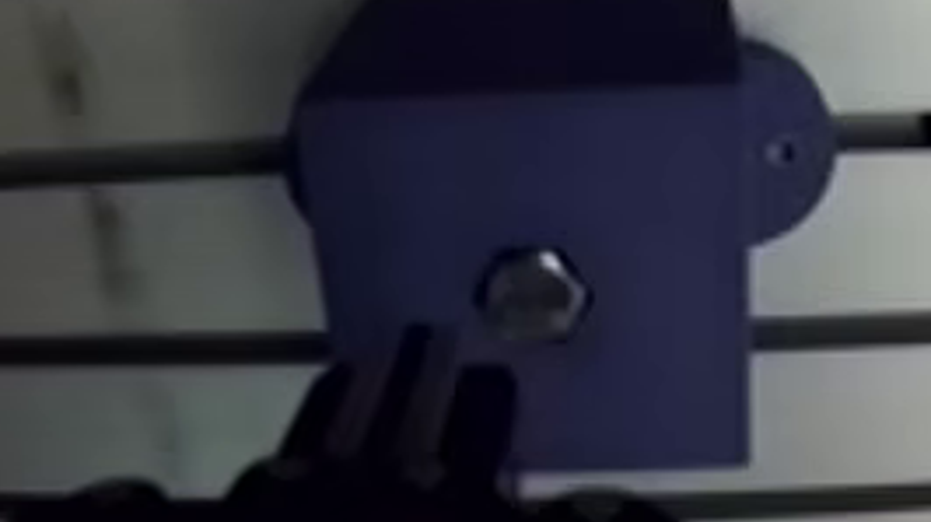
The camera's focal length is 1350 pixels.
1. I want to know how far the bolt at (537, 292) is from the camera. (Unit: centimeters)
~22.8 cm.
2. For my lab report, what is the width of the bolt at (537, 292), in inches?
~0.7 in.
